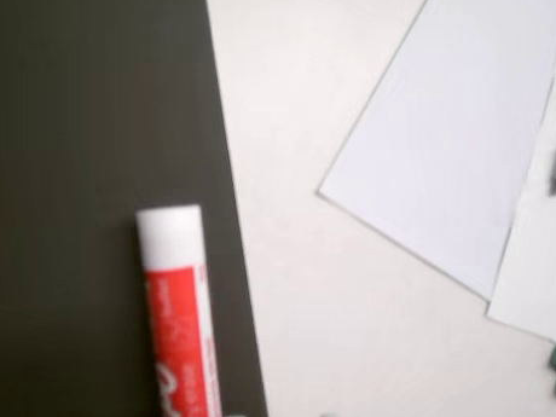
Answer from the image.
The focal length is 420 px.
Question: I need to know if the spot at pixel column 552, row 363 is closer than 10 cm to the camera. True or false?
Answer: false

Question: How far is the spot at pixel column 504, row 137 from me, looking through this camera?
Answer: 18.4 cm

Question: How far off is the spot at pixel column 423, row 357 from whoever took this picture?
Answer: 17.6 cm

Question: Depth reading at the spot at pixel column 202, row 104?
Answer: 15.2 cm

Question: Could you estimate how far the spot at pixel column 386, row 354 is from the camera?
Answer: 17.2 cm

